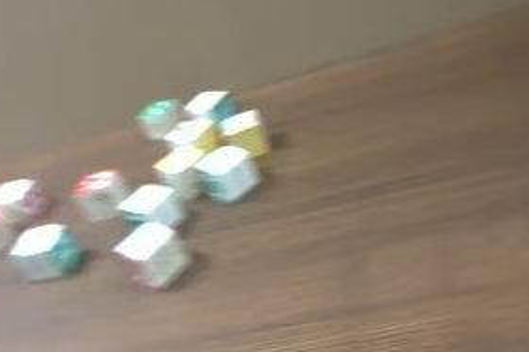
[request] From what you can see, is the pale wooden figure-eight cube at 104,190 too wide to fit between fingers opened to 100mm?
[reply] nope
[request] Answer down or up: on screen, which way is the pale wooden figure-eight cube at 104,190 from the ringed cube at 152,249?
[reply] up
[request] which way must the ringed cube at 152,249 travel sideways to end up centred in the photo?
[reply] right
